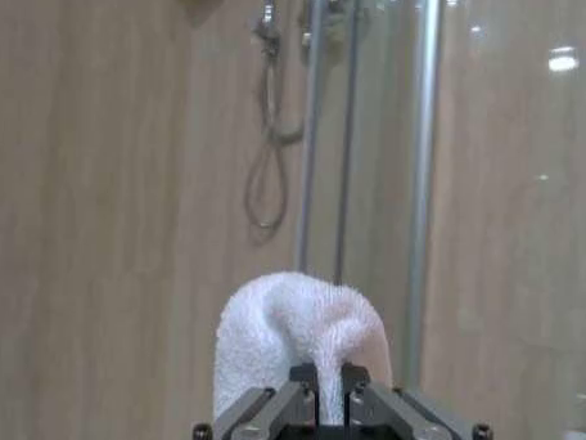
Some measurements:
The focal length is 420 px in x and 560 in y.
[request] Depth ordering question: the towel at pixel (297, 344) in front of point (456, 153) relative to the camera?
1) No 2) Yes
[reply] 2) Yes
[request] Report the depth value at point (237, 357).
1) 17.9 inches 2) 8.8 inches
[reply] 2) 8.8 inches
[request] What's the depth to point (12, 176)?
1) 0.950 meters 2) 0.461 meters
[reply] 1) 0.950 meters
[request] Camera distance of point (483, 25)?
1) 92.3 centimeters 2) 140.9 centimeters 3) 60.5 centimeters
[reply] 1) 92.3 centimeters
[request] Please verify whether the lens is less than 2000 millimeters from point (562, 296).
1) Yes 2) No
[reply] 1) Yes
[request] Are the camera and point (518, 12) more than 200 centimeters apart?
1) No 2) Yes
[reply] 1) No
